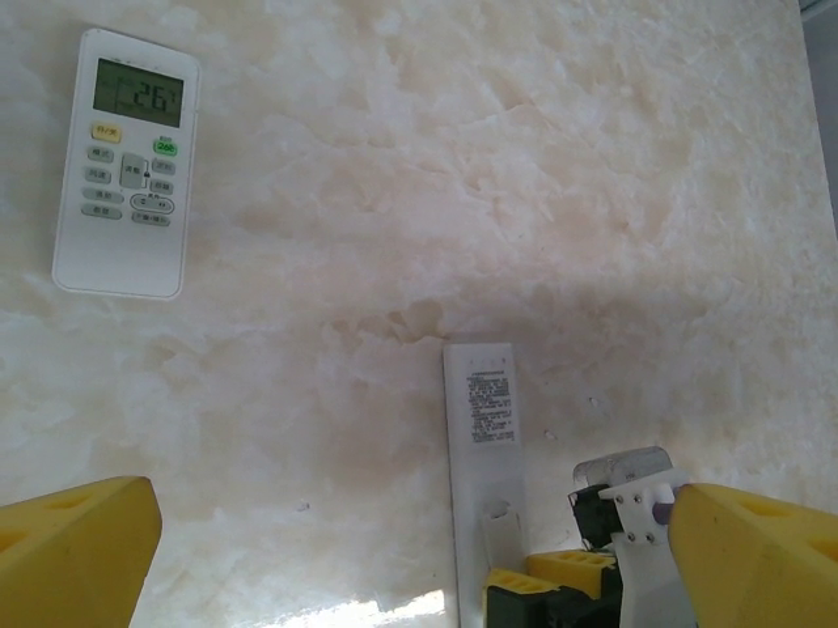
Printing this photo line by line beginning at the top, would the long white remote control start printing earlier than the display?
no

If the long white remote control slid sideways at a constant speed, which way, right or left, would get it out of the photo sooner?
left

